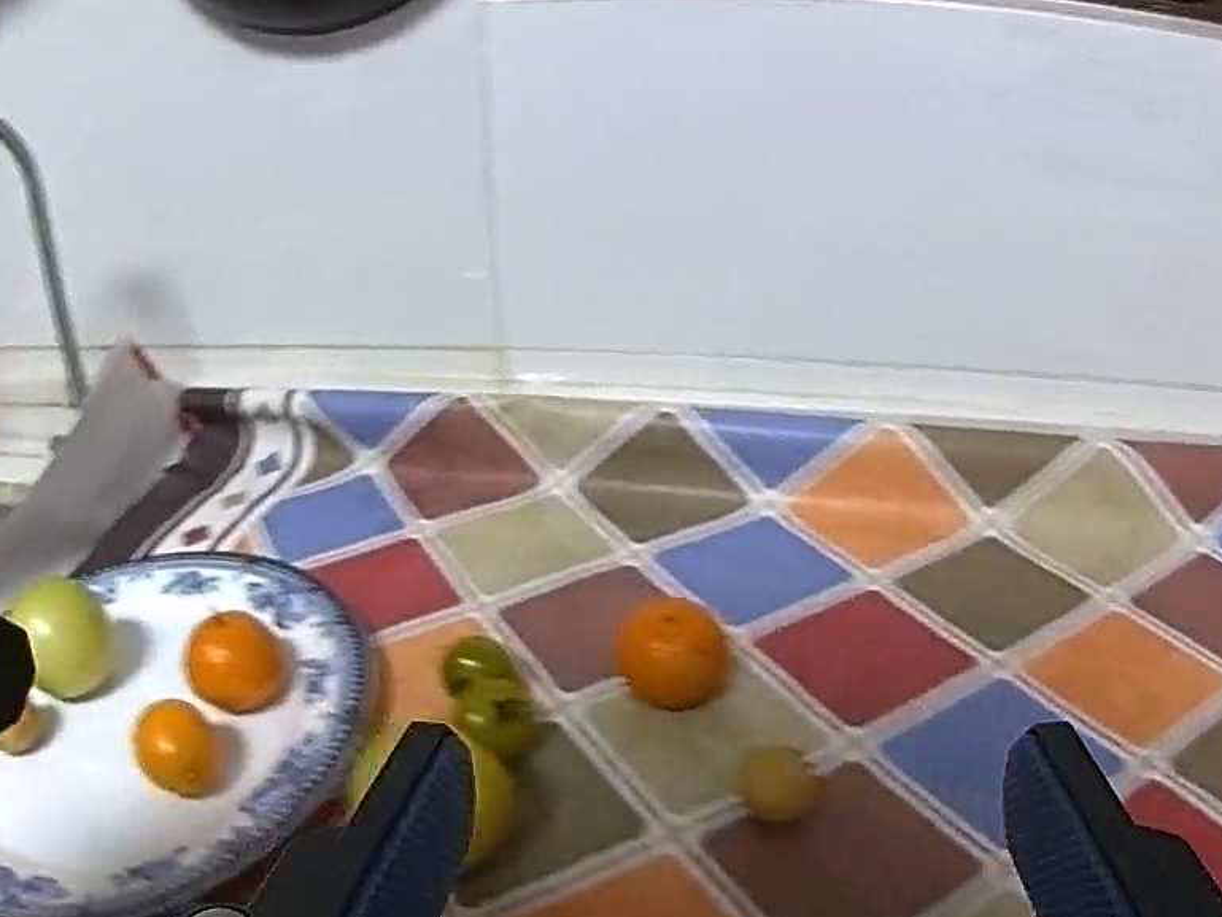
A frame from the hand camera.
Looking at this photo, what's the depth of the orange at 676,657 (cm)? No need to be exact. About 35 cm.
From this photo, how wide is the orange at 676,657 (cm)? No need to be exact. 4 cm
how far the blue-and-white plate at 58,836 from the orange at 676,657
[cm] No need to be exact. 24 cm or so.
